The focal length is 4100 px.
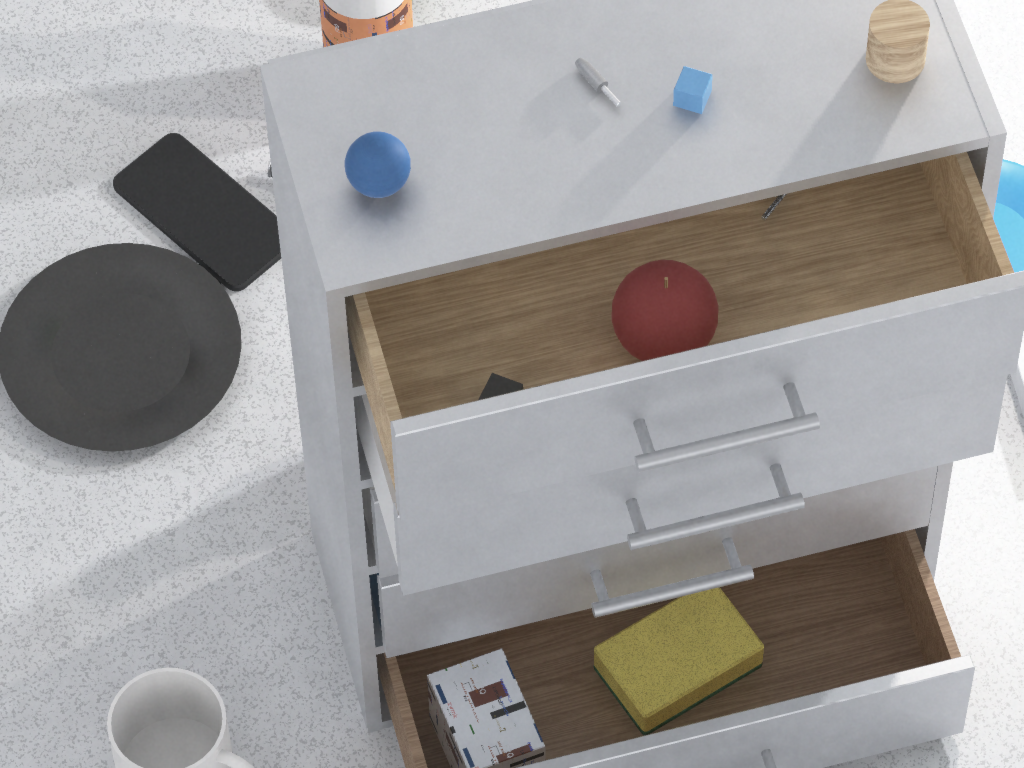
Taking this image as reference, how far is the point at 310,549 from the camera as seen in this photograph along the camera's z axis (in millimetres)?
3261

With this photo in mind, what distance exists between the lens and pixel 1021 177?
341.4 cm

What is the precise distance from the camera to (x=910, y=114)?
105.91 inches

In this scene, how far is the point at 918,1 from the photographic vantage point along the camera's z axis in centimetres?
273.7

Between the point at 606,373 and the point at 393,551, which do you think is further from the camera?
the point at 393,551

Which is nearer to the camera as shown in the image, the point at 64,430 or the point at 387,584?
the point at 387,584

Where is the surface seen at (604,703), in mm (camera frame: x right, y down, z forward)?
(71, 247, 3172)

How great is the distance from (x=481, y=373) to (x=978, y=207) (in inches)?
13.65

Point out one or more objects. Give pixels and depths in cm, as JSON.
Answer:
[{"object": "phone", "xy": [202, 211], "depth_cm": 341.6}, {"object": "plug", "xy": [595, 79], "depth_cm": 269.6}]

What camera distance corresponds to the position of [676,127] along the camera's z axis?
268.7 centimetres

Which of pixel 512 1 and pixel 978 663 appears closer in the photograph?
pixel 978 663

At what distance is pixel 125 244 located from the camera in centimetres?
339.3

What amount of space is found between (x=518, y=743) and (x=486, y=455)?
0.49 m

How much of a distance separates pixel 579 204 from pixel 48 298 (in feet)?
2.73

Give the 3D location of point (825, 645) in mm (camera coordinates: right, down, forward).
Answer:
(244, 204, 3195)

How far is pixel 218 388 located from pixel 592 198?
0.73 metres

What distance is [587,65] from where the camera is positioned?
2.70 metres

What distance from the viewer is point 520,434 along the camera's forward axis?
2626mm
